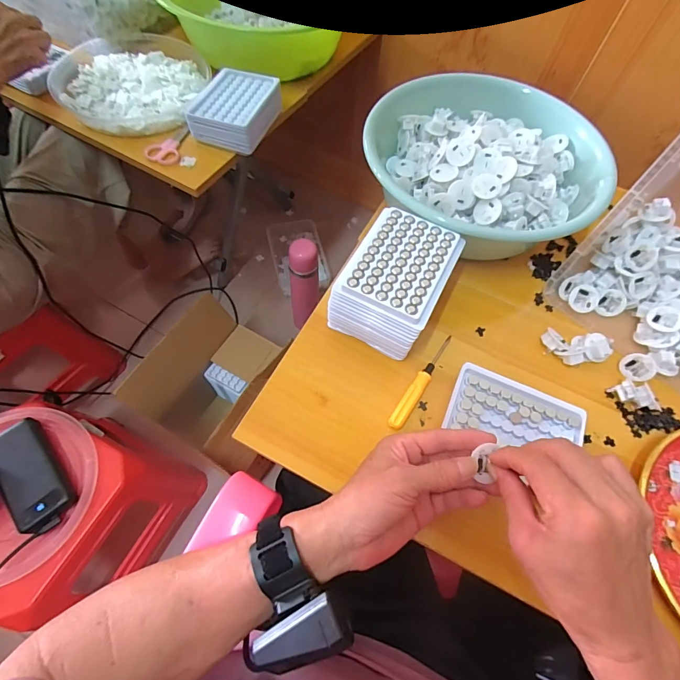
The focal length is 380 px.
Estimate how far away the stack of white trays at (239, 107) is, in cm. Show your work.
Edges: (195, 97), (275, 121)
Actual span parallel to the image plane ≈ 12.6 cm
Apparent span = √((275 − 195)² + (121 − 97)²) = 84 px
Distance from the camera = focal length × actual span ÷ apparent span = 380 × 12.6 ÷ 84 = 57.0 cm
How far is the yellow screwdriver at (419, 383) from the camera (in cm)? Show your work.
Edges: (450, 335), (391, 429)
Actual span parallel to the image plane ≈ 12.2 cm
Apparent span = √((450 − 391)² + (429 − 335)²) = 111 px
Distance from the camera = focal length × actual span ÷ apparent span = 380 × 12.2 ÷ 111 = 41.8 cm
